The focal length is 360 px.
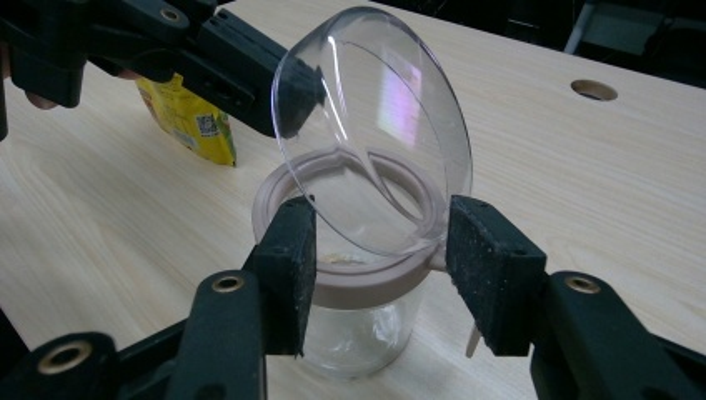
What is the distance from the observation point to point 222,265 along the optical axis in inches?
9.40

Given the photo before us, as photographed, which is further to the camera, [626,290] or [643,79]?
[643,79]

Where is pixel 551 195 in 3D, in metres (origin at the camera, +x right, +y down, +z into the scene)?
(0.162, -0.003, 0.292)

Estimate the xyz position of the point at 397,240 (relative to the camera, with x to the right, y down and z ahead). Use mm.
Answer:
(15, 14, 124)

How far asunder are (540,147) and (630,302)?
15.8 cm

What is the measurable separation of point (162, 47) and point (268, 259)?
7.2cm

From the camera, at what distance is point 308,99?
4.34 inches

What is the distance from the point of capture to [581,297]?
0.065m

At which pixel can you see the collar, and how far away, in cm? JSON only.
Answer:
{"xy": [358, 284], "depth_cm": 12.6}

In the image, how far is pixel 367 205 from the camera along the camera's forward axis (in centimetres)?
11.9

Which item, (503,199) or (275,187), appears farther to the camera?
(503,199)

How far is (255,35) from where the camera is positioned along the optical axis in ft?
0.372

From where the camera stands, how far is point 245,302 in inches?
2.49

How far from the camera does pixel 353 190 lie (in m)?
0.117

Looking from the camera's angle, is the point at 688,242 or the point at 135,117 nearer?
the point at 688,242

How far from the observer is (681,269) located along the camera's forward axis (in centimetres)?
24.5

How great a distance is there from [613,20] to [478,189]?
5.104 ft

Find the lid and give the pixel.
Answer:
(375, 125)

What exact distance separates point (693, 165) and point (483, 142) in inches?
7.27
